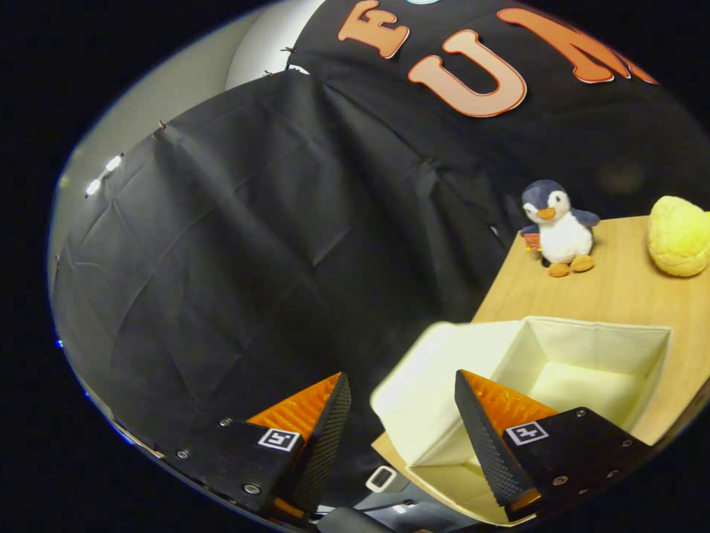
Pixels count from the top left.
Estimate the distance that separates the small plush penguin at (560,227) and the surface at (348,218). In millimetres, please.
584 millimetres
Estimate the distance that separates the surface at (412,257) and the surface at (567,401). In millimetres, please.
726 millimetres
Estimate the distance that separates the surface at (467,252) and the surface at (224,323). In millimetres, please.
891 millimetres
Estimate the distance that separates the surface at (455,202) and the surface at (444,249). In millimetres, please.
212 millimetres
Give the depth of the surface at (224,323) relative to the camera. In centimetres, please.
57.4 centimetres
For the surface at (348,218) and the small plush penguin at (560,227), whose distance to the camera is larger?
The surface at (348,218)
